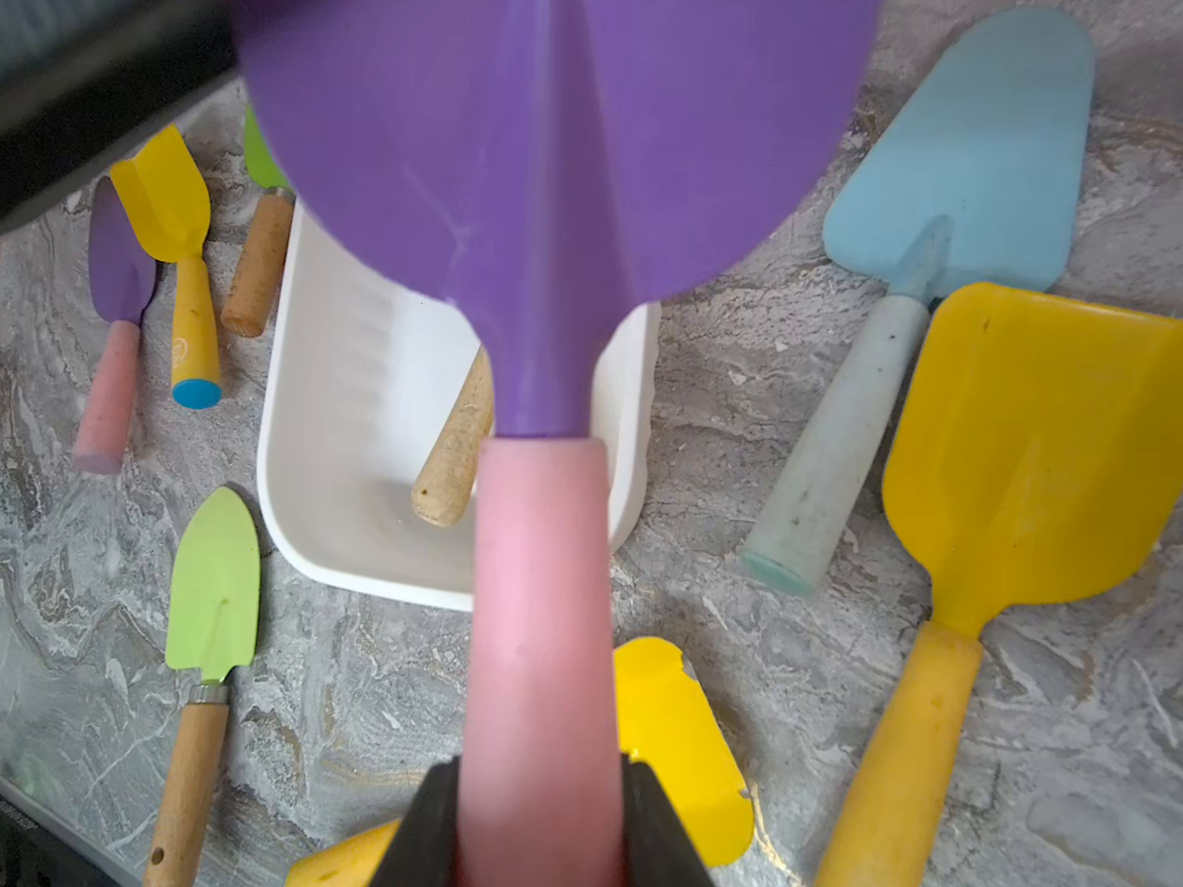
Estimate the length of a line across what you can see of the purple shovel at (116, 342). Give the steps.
True size ≈ 18.3 cm
Opposite edges: (107, 473), (125, 212)
Size in the image = √((125 - 107)² + (473 - 212)²) = 262 px
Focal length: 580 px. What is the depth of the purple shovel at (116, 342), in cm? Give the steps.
Depth = focal length · true size / size in the image = 580 · 18.3 / 262 = 40.5 cm
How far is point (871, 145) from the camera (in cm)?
22.8
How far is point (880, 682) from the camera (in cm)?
20.2
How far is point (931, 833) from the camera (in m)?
0.174
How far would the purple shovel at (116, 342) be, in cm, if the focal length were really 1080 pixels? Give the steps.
Depth = focal length · true size / size in the image = 1080 · 18.3 / 262 = 75.4 cm
